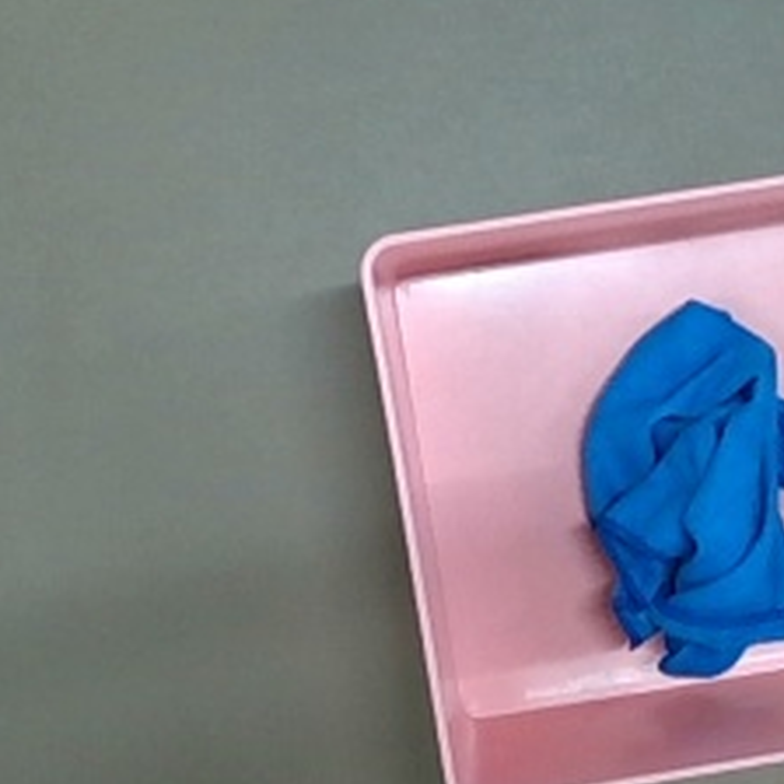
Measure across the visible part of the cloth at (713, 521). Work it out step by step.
Physical size ~ 14.8 cm
Opposite edges: (630, 350), (771, 639)
Size in the image = sqrt((771 - 630)**2 + (639 - 350)**2) = 322 px
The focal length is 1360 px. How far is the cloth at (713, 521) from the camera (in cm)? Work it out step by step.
Depth = focal length * physical size / size in the image = 1360 * 14.8 / 322 = 62.5 cm
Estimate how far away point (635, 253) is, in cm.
62.9
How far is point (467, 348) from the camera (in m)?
0.634
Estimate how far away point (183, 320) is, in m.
0.625
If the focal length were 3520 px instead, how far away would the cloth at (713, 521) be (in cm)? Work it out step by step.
Depth = focal length * physical size / size in the image = 3520 * 14.8 / 322 = 161.8 cm
